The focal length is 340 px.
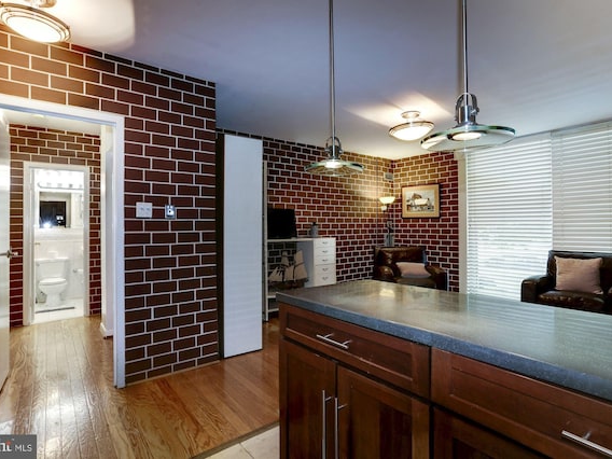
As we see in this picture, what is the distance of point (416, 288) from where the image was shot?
5.91 ft

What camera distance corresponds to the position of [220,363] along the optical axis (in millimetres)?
2962

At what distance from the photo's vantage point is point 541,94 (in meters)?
3.16

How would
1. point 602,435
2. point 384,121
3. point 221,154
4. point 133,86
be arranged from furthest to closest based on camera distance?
point 384,121, point 221,154, point 133,86, point 602,435

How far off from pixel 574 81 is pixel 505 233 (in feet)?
7.61

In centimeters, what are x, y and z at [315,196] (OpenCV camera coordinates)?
(14, -51, 522)

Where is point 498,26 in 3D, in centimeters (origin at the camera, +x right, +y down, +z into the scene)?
(118, -125, 208)

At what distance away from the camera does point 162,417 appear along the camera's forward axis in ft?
6.94

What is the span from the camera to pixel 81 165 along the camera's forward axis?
4.33 meters

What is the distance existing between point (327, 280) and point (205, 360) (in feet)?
7.61

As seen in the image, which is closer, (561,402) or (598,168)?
(561,402)

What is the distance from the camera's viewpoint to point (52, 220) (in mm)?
5251

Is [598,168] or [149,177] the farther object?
[598,168]

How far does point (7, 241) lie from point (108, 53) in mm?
1594

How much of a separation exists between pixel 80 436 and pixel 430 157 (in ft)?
17.9

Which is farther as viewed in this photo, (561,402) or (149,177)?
(149,177)

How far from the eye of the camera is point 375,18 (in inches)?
79.4

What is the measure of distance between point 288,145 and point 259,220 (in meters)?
1.99

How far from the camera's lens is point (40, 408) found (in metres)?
2.20

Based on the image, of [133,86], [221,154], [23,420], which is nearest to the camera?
[23,420]

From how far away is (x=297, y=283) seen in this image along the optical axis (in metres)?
4.80

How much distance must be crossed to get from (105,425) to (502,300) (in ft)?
7.56

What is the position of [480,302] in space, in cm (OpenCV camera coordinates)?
(74, 31, 145)
